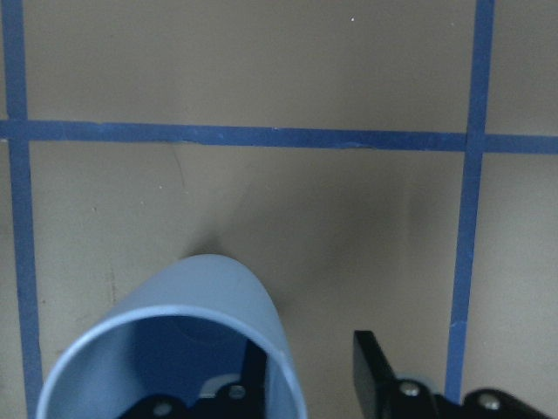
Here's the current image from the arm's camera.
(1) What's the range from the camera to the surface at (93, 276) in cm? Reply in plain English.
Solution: Approximately 21.4 centimeters.
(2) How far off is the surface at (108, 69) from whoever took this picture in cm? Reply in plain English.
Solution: Looks like 19.9 centimeters.
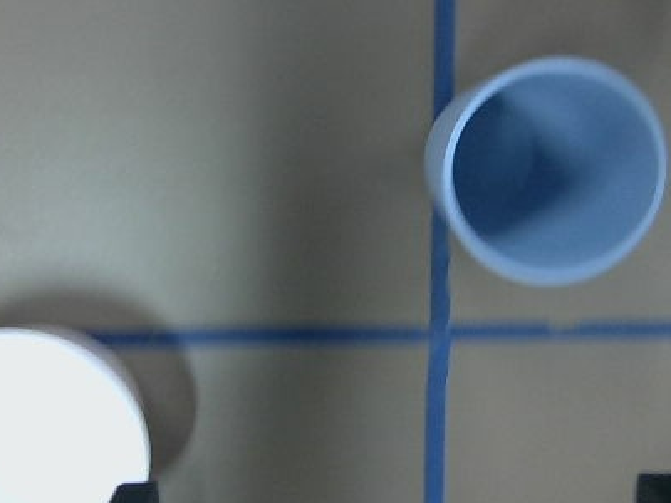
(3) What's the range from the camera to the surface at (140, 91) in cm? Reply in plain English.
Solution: Approximately 36.8 centimeters.
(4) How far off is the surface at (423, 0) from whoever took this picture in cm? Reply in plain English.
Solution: Looks like 36.1 centimeters.
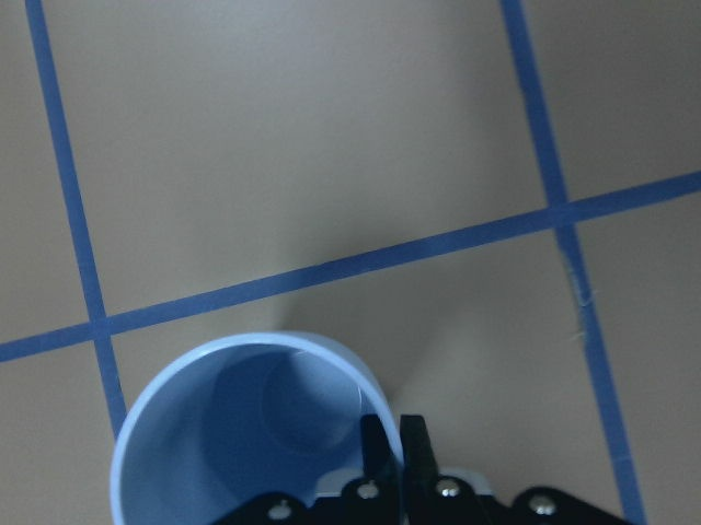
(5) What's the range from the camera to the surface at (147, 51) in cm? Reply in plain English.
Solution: Approximately 26.5 centimeters.
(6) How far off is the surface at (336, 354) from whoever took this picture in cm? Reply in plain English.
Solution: Looks like 16.3 centimeters.
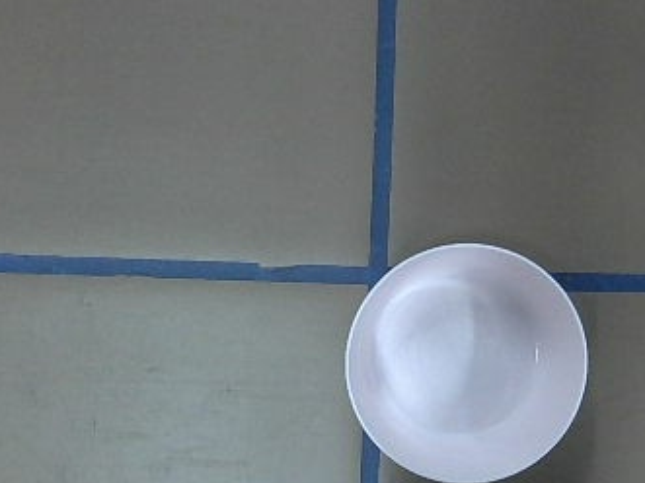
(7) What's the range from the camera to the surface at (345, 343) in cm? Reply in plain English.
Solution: Approximately 48.9 centimeters.
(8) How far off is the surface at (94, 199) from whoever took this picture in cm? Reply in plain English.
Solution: Looks like 49.7 centimeters.
